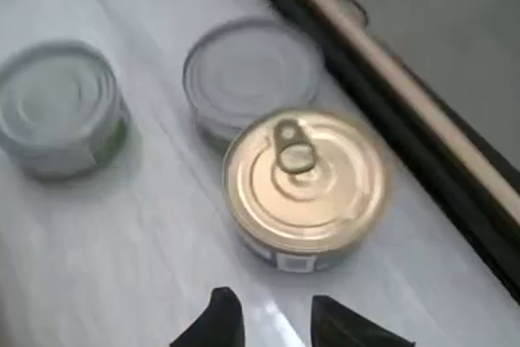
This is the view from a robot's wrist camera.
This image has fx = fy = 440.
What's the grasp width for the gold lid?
0.079 m.
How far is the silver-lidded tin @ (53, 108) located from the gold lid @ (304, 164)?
0.161 m.
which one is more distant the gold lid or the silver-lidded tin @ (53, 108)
The silver-lidded tin.
